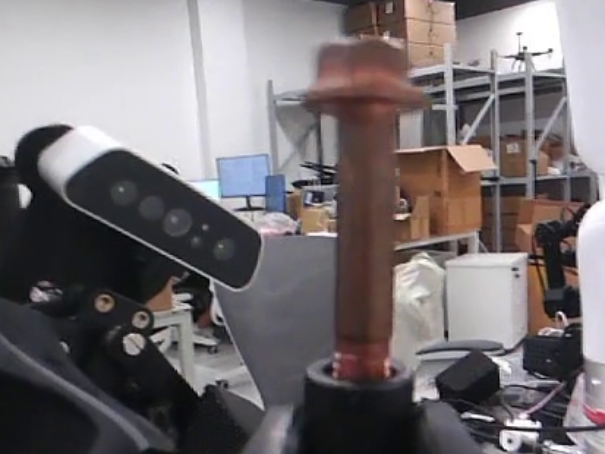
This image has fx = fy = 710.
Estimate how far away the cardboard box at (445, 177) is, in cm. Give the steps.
True span ~ 56.0 cm
Opposite edges: (444, 147), (449, 233)
Apparent span = sqrt((449 - 444)**2 + (233 - 147)**2) = 86 px
Depth = focal length * true span / apparent span = 710 * 56.0 / 86 = 462.3 cm
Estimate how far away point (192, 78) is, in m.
5.214
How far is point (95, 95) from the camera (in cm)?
472.8
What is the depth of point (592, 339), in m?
0.703
